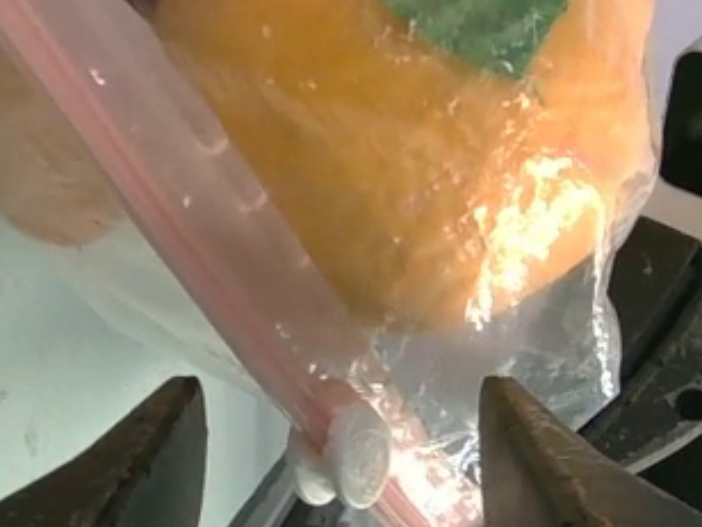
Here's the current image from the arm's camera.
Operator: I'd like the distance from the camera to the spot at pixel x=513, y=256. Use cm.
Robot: 15 cm.
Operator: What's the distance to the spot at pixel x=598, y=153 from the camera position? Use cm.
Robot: 16 cm.
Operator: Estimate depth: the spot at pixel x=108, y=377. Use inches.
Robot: 10 in.
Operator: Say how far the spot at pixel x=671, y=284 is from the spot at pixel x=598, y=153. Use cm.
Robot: 9 cm.
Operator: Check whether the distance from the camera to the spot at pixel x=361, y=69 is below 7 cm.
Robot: No.
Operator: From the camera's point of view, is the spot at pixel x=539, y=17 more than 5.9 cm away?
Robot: Yes.
